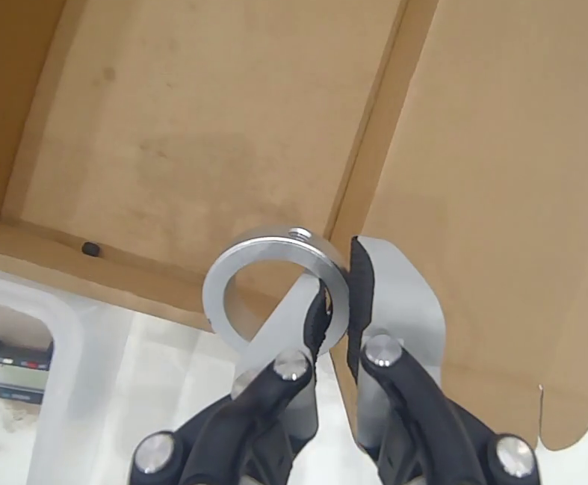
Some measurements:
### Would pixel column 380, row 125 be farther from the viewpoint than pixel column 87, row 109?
no

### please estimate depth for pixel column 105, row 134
238 mm, roughly.

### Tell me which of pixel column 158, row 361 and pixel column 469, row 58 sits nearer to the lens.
Pixel column 469, row 58, I think.

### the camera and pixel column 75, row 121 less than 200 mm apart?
no

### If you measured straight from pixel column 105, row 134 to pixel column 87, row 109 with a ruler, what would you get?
~18 mm

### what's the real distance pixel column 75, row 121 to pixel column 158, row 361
My estimate is 159 mm.

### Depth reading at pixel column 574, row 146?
I'd estimate 224 mm.

